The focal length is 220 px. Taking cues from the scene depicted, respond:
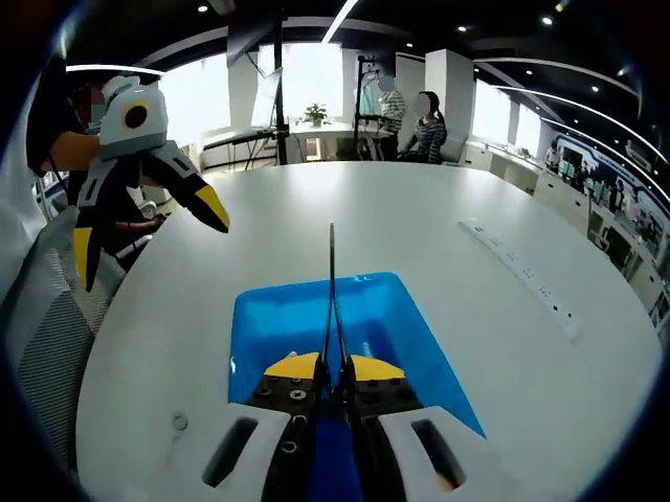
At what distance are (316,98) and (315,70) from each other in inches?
22.97

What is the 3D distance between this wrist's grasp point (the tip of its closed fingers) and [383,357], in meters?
0.05

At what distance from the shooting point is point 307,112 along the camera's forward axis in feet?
8.45

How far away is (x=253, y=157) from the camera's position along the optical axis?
3.64 m

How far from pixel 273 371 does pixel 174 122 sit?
4777 millimetres

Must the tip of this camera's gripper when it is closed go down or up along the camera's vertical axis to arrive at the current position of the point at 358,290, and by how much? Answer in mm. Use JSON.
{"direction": "up", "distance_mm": 35}

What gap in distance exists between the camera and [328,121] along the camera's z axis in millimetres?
2823

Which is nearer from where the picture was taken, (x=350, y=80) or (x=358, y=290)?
(x=358, y=290)

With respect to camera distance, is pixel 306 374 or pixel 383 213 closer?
pixel 306 374

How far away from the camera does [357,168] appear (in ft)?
2.02

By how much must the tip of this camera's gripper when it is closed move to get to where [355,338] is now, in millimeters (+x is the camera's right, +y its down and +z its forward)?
(12, 7, 50)

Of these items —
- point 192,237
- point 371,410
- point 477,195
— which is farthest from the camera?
point 477,195

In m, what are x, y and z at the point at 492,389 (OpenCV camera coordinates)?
(0.130, 0.112, 0.125)

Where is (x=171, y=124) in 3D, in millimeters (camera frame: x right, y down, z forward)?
(-3134, -2481, 2742)

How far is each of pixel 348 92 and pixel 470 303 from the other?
418.6cm

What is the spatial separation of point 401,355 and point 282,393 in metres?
0.11

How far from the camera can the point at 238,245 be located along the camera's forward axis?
0.29 meters

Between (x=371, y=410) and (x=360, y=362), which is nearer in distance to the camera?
(x=371, y=410)

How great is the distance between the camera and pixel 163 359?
140 mm

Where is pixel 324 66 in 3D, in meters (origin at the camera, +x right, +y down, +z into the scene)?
(-0.222, -3.337, 2.826)

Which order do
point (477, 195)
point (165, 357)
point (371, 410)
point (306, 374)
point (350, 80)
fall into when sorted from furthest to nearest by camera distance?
1. point (350, 80)
2. point (477, 195)
3. point (165, 357)
4. point (306, 374)
5. point (371, 410)

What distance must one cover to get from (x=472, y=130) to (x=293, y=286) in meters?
4.93

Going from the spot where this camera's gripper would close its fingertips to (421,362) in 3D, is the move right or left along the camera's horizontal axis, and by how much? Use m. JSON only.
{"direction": "right", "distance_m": 0.051}

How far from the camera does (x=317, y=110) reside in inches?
101.44

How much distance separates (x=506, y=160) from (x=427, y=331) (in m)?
3.19

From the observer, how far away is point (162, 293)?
0.21 metres

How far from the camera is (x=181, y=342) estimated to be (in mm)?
159
